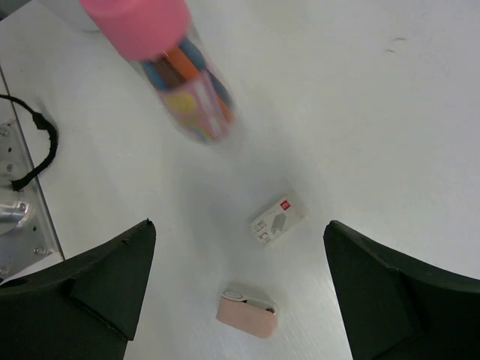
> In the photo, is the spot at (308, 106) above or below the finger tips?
above
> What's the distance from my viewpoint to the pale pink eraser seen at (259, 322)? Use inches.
roughly 11.1 in
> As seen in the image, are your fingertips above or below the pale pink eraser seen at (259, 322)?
above
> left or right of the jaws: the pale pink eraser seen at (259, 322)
right
